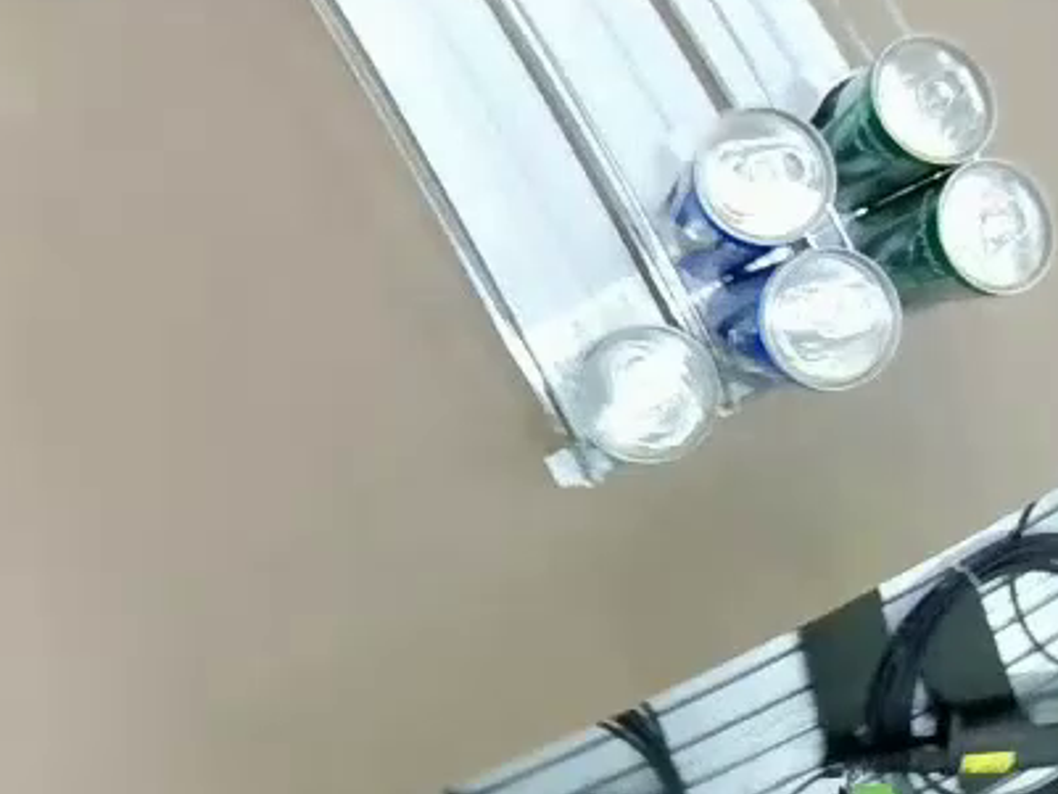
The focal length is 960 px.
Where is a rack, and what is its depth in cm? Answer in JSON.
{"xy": [544, 48], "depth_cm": 43.3}
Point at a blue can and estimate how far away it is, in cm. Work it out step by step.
Position in the image: (813, 320)
Edge pixels: (784, 264), (836, 388)
Span in the image = √((836 − 784)² + (388 − 264)²) = 134 px
True span ≈ 4.8 cm
Distance from the camera = focal length × true span ÷ span in the image = 960 × 4.8 ÷ 134 = 34.4 cm
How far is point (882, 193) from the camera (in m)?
0.371
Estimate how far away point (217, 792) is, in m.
0.526
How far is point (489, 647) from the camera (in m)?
0.498
